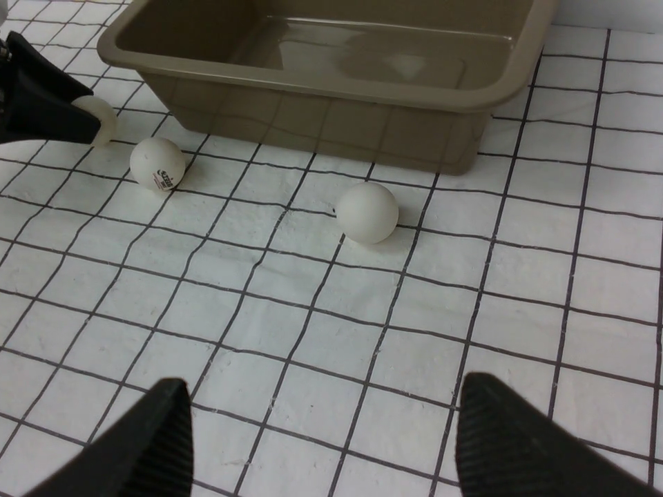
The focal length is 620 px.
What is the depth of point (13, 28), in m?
0.709
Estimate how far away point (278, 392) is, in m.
0.357
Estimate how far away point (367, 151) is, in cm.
44.9
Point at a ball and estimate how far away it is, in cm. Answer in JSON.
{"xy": [367, 209], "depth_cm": 39.1}
